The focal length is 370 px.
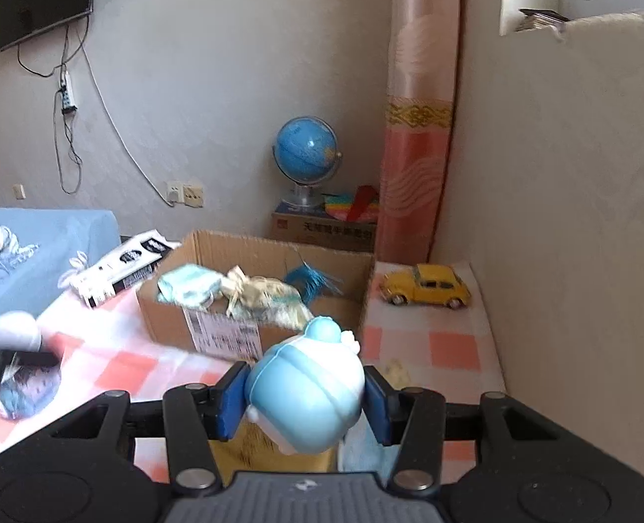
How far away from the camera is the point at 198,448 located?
0.206ft

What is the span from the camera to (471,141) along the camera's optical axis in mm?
623

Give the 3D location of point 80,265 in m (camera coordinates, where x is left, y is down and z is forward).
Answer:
(0.613, 0.001, 0.796)

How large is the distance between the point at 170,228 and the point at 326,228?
77.3 centimetres

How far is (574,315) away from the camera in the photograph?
0.783 feet

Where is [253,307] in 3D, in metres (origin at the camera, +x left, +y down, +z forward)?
(0.071, 0.047, 0.375)

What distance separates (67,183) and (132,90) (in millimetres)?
615

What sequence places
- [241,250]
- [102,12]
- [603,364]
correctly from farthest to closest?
[102,12], [241,250], [603,364]

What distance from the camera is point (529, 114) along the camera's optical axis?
1.160 ft

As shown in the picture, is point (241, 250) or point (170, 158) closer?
point (241, 250)

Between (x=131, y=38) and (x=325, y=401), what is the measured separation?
5.030ft

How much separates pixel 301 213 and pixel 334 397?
3.464ft

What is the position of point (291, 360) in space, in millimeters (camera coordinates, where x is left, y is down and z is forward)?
(10, 31, 113)

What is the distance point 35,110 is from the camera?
1.26 meters

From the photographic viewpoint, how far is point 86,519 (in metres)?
0.04

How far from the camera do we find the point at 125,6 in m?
1.02

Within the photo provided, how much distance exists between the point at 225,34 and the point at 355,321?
1.15 meters

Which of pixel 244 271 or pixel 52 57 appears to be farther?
pixel 52 57

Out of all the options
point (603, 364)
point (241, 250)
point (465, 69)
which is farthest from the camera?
point (465, 69)

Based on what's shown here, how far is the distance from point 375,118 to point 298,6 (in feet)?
1.54

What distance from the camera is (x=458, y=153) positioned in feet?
2.39

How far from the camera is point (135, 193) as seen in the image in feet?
4.73

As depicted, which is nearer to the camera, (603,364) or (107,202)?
(603,364)
